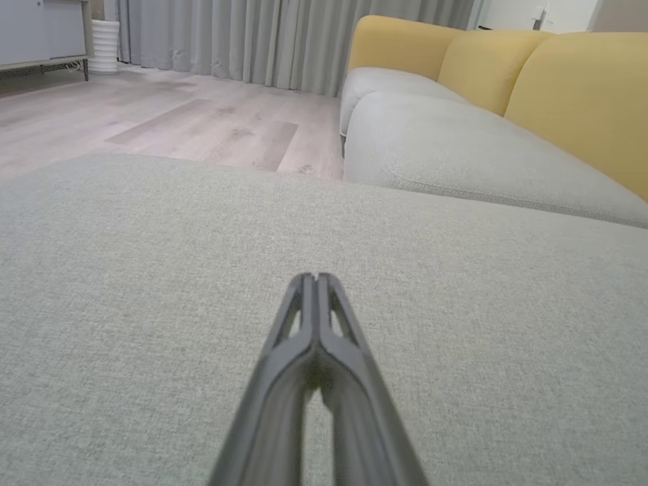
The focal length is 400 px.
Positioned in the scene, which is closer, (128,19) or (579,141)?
(579,141)

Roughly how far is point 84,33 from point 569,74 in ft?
9.11

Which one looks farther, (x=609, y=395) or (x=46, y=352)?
(x=609, y=395)

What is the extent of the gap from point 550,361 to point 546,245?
0.572 ft

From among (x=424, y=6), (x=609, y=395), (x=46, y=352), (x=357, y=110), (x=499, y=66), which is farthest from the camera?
(x=424, y=6)

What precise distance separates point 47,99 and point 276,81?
79.08 inches

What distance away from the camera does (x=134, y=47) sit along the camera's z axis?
3556 mm

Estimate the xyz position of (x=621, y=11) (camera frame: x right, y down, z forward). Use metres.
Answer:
(1.133, -0.885, 1.518)

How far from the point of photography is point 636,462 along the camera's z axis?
0.20 metres

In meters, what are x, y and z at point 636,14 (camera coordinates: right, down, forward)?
(1.126, -0.825, 1.430)

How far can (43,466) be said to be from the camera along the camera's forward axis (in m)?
0.16

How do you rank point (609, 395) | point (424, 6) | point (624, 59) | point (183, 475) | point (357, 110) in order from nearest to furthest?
1. point (183, 475)
2. point (609, 395)
3. point (624, 59)
4. point (357, 110)
5. point (424, 6)

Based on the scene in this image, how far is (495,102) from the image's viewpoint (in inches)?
67.38

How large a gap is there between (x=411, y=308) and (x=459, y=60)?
2.44 meters

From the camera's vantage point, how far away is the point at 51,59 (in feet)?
7.41

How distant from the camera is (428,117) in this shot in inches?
41.58

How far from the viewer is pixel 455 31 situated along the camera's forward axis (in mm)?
2653

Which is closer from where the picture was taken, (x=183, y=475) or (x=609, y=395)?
(x=183, y=475)

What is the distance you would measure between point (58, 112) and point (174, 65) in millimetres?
1999

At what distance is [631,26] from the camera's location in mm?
1450

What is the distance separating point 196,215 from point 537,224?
35.4 cm

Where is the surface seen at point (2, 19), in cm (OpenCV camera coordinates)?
(-156.1, -109.0, 185.1)

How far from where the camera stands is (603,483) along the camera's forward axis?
0.608 ft
